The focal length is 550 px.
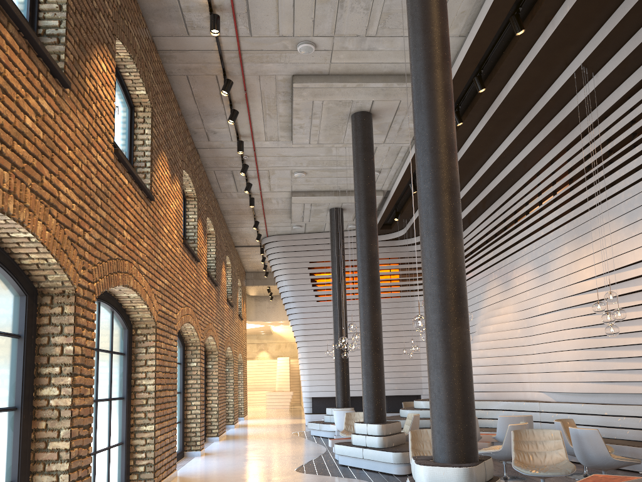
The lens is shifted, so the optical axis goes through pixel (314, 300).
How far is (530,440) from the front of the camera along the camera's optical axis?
658cm

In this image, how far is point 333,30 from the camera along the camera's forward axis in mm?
7570

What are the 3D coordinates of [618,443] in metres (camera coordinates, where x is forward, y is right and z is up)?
(8.11, 4.46, -2.09)

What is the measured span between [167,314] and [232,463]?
316cm

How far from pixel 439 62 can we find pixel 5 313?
4211mm

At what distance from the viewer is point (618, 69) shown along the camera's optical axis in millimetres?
7414

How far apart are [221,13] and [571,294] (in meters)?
6.93

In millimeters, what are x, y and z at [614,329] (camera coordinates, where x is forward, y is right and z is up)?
(7034, 3811, -360)

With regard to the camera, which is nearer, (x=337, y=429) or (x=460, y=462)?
(x=460, y=462)

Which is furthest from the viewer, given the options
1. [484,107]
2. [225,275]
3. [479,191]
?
[225,275]

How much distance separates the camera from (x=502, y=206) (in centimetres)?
1261

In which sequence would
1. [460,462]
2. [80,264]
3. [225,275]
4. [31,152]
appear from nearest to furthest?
[31,152], [460,462], [80,264], [225,275]

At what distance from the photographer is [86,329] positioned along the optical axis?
4.94m

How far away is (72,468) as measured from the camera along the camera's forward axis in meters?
4.54

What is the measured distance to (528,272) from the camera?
10926mm

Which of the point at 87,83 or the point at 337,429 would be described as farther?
the point at 337,429

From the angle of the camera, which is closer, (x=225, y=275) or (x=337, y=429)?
(x=337, y=429)

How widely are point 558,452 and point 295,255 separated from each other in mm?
12426

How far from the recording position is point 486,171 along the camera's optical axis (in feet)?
37.5

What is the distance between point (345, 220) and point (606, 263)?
8.77m

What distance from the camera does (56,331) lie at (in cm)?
462

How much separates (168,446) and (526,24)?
766 cm

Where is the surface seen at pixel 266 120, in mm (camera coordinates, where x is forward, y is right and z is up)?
(10102, -885, 3299)
